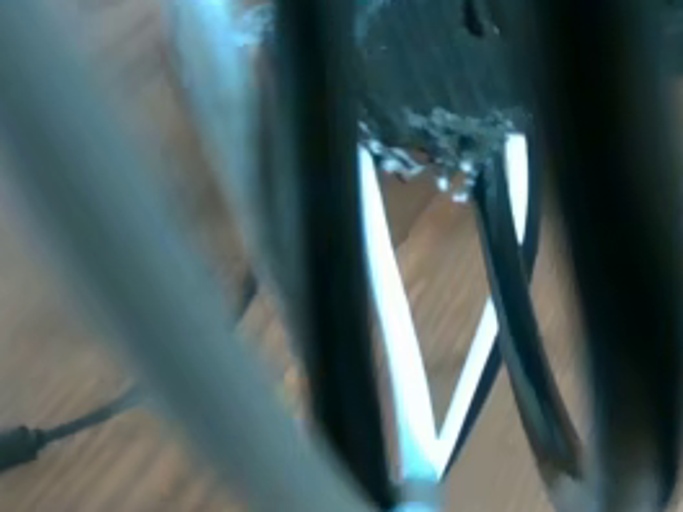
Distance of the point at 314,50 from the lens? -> Roughly 8.7 centimeters.
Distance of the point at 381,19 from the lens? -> Roughly 9.3 centimeters.
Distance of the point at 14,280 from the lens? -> Roughly 40.9 centimeters.
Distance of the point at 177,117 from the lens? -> Roughly 46.8 centimeters.
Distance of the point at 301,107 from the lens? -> Roughly 8.9 centimeters.
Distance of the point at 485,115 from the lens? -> Roughly 9.9 centimeters.
